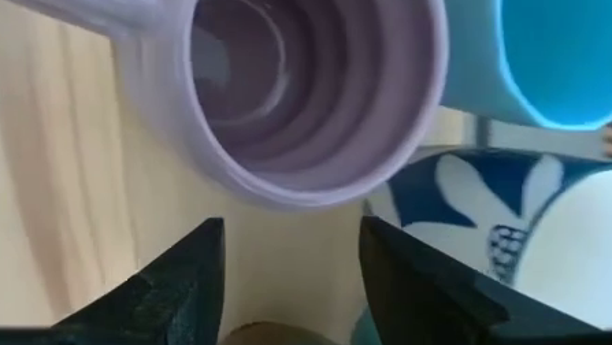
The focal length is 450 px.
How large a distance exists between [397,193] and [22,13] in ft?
0.894

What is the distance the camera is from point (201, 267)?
0.251ft

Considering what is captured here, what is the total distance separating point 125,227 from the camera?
340 mm

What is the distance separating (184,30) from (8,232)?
11.31 inches

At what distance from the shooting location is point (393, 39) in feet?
0.460

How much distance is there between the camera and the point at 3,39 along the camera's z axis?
277 mm

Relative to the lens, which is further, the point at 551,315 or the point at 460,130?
the point at 460,130

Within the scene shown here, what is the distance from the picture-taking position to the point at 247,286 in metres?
0.235

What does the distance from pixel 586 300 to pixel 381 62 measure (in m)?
0.117

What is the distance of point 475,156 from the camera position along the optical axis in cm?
19.4

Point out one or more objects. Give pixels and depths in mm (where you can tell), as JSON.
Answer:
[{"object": "ribbed lilac mug", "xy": [299, 59]}, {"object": "blue mug", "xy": [567, 10], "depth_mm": 201}]

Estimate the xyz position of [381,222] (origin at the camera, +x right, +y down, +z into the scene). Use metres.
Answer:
(0.017, 0.011, 0.105)

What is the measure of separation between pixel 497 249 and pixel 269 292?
0.122 m

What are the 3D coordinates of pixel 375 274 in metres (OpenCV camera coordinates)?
(0.015, 0.022, 0.099)

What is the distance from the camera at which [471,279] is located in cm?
7.6

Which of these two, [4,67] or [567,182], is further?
[4,67]

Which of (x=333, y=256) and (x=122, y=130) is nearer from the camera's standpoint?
(x=333, y=256)

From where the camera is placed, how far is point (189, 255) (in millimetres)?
81
